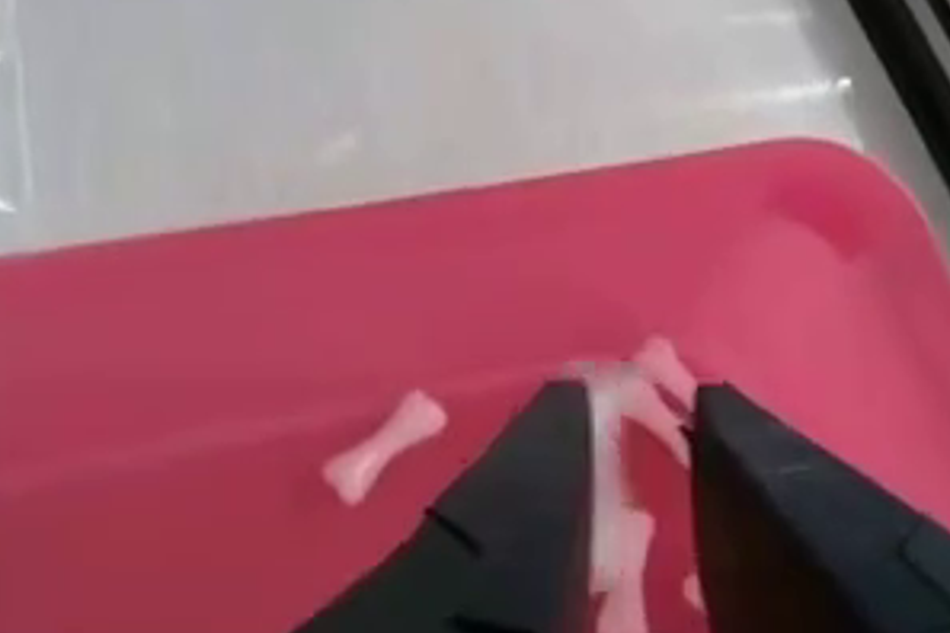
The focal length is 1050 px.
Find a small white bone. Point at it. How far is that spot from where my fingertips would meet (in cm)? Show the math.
Where the fingertips would meet: at (666, 445), depth ≈ 10.9 cm
Small white bone: at (417, 420), depth ≈ 19.9 cm
Ahead = object depth - fingertip depth = 19.9 - 10.9 = 9.0 cm
Right of the fingertips ≈ -3.9 cm
Down from the fingertips ≈ 1.1 cm
Straight-line distance = sqrt(ahead^2 + right^2 + down^2) = sqrt(9.0^2 + (-3.9)^2 + 1.1^2) = 9.9 cm
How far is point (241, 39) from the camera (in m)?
0.24
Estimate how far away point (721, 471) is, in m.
0.09
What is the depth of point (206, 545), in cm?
18.5
